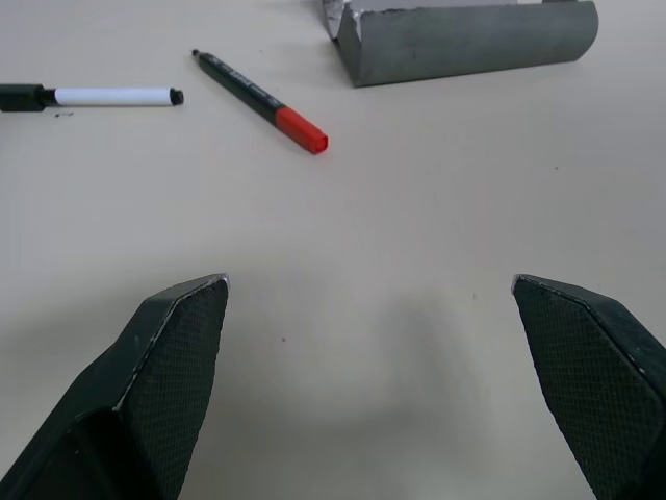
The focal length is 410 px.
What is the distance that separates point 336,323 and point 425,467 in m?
0.053

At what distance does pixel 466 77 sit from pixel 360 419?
0.723 feet

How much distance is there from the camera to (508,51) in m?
0.258

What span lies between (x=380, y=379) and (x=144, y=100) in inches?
7.90

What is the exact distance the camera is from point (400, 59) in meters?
0.243

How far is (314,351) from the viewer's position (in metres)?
0.138

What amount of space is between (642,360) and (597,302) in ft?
0.050

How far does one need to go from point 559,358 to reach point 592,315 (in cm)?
1.4

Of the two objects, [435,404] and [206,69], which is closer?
[435,404]

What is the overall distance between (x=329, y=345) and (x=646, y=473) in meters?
0.093

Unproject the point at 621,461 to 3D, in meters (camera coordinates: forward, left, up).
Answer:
(0.064, -0.045, -0.033)

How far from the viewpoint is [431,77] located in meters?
0.255

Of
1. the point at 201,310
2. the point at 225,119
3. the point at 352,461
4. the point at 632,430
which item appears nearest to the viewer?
the point at 632,430

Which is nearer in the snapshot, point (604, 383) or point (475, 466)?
point (604, 383)

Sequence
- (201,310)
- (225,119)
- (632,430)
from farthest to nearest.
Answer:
1. (225,119)
2. (201,310)
3. (632,430)

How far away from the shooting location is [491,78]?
0.257m

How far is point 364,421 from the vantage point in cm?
12.4

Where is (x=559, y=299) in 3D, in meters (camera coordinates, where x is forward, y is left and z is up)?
(0.082, -0.045, -0.009)

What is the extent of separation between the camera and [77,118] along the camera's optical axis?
225mm

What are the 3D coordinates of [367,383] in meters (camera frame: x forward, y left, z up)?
(0.132, -0.011, -0.042)

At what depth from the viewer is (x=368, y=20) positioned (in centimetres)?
22.5

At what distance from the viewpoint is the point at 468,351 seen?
0.138 metres

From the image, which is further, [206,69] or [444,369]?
[206,69]
